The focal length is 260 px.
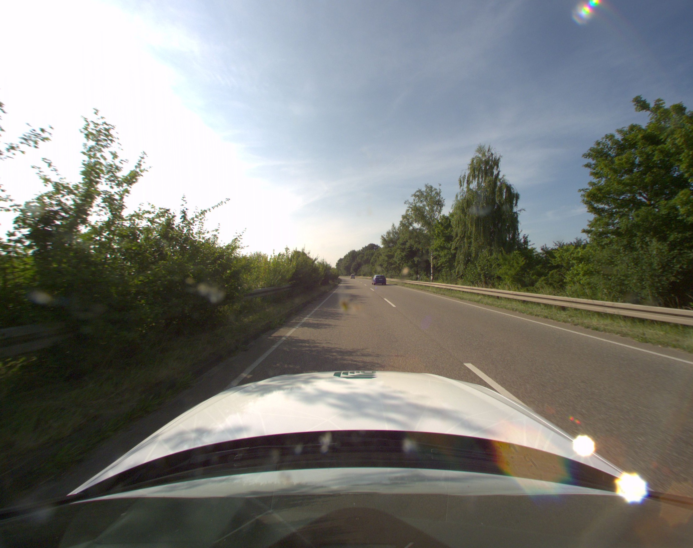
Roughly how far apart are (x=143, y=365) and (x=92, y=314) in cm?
95

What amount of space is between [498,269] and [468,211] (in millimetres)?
5299

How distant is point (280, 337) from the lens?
254 inches

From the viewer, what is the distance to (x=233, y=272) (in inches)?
278

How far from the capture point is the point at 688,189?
8.62 meters

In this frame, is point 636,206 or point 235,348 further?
point 636,206

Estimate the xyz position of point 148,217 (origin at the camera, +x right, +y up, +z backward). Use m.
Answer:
(-3.57, 0.95, -4.56)

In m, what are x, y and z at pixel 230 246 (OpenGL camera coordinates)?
(-3.29, 0.69, -7.04)

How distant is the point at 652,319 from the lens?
19.8 ft

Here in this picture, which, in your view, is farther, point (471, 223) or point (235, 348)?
point (471, 223)

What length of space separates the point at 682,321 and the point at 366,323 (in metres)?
7.00

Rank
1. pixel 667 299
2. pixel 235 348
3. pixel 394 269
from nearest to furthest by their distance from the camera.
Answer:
pixel 235 348 < pixel 667 299 < pixel 394 269

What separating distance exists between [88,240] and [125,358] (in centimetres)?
179

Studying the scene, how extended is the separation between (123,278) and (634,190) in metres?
14.4

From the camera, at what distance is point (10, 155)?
2.70 meters

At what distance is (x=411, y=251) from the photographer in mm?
37520

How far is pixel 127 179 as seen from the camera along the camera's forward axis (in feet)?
12.6

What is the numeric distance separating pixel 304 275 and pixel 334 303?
8.26ft

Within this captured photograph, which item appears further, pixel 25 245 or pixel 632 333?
pixel 632 333

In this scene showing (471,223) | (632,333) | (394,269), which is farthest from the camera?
(394,269)

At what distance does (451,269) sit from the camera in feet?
113

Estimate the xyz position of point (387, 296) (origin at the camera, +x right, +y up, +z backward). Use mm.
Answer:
(2404, -1594, -17221)

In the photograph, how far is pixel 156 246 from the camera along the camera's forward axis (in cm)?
488
